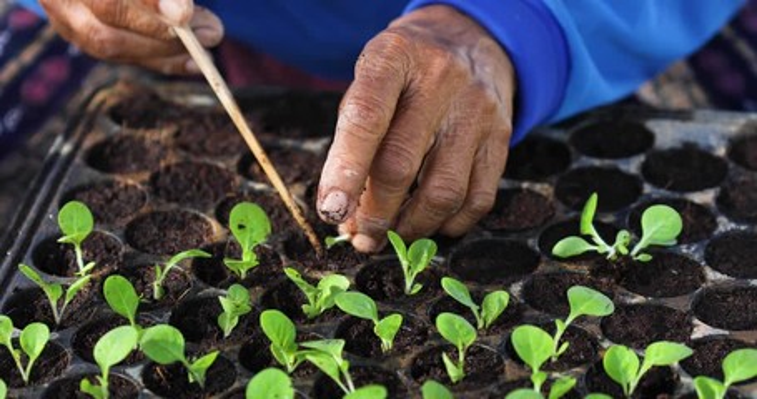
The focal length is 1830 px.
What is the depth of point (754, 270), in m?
0.83
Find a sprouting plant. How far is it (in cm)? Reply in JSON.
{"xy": [651, 225], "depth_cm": 82.9}
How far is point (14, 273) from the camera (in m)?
0.84
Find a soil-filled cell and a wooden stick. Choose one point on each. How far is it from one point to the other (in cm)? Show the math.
Soil-filled cell: pixel (684, 168), depth ≈ 91.6 cm
Wooden stick: pixel (245, 128), depth ≈ 83.3 cm
Offset across the image ≈ 21.4 cm
Depth offset = 91.6 - 83.3 = 8.3 cm
Total distance = √(offset across the image² + depth offset²) = √(21.4² + 8.3²) = 23.0 cm
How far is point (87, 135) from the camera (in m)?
0.96
